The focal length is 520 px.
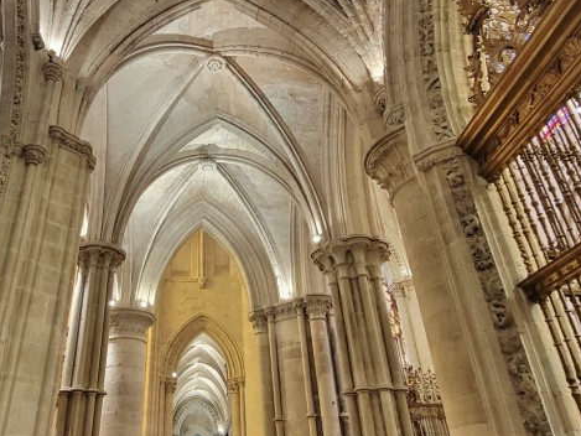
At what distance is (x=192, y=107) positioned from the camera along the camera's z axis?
11.8m

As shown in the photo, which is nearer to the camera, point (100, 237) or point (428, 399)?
point (100, 237)

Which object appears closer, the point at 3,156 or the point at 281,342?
the point at 3,156

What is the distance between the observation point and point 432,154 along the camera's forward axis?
17.6 ft

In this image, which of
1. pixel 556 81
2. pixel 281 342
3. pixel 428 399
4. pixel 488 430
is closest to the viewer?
pixel 556 81

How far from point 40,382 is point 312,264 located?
8544mm

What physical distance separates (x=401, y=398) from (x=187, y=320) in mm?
11264

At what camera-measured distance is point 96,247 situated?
10213mm

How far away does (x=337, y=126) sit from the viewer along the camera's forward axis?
1133 centimetres

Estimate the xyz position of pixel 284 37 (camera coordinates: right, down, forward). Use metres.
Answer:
(-0.18, -3.30, 9.30)

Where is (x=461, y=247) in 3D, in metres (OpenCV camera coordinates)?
(1.46, 0.23, 4.98)

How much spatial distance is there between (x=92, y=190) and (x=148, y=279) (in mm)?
4151

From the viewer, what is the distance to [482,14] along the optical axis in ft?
16.7

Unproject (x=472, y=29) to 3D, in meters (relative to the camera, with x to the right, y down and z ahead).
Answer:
(1.68, -1.83, 5.19)

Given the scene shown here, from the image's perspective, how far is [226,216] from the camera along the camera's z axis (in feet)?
49.3

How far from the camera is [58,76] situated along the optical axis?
21.7 ft

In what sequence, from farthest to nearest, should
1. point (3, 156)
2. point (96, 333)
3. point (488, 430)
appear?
point (96, 333)
point (3, 156)
point (488, 430)

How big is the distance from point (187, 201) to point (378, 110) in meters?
8.90

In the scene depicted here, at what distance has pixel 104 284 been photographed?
10.1 m

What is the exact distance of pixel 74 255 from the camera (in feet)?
19.8

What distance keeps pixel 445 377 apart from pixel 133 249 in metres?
10.8

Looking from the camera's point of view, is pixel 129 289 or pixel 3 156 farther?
pixel 129 289

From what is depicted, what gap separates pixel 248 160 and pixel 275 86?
2.48 metres
